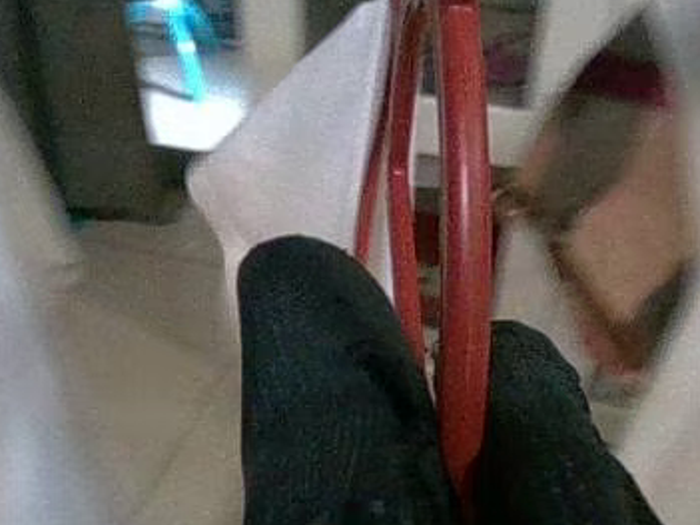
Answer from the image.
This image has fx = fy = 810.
[INFO] the surface at <437, 8> camera distance (mm): 80
[INFO] nearest pick (the surface at <553, 6>, the surface at <477, 378>): surface at <477, 378>
[INFO] est. distance the surface at <389, 404> to the surface at <547, 510> (mm): 15
[INFO] Euclidean distance the surface at <276, 286> to the surface at <477, 378> (mm): 27
[INFO] the surface at <389, 404> camera range (mm): 68
